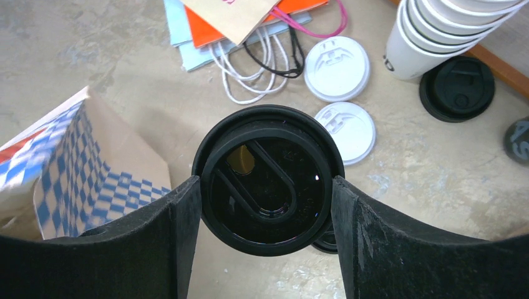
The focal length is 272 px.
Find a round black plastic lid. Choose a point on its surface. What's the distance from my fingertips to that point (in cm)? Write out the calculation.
Where the fingertips would meet: at (266, 181), depth ≈ 15.0 cm
Round black plastic lid: at (269, 180), depth ≈ 16.3 cm
Ahead = object depth - fingertip depth = 16.3 - 15.0 = 1.3 cm
Right of the fingertips ≈ 0.1 cm
Down from the fingertips ≈ 0.1 cm
Distance = √(ahead² + right² + down²) = √(1.3² + 0.1² + 0.1²) = 1.3 cm
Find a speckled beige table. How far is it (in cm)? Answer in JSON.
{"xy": [93, 75], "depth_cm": 45.3}
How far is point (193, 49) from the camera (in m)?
0.425
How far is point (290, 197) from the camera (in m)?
0.161
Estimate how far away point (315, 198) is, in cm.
15.8
